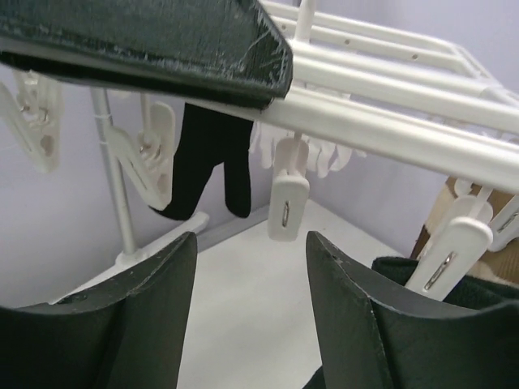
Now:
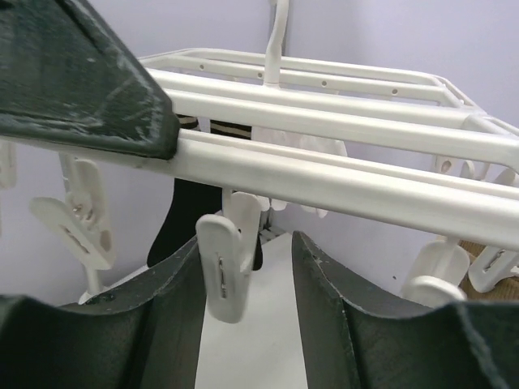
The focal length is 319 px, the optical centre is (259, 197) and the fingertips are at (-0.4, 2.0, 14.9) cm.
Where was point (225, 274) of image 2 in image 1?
[289, 211]
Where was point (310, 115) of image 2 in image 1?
[354, 75]
